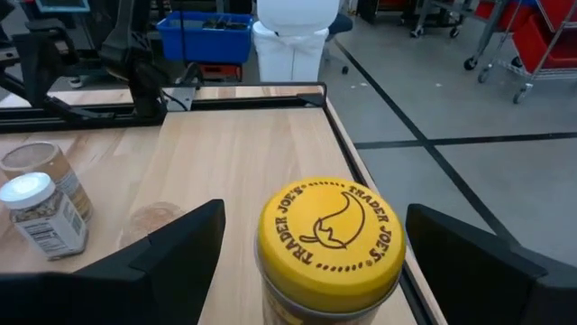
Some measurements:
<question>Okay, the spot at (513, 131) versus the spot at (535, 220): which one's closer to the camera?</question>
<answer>The spot at (535, 220)</answer>
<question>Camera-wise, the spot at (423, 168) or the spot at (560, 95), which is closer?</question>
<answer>The spot at (423, 168)</answer>
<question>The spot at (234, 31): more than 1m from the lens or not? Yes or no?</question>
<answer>Yes</answer>
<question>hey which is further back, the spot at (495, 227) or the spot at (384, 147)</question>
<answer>The spot at (384, 147)</answer>
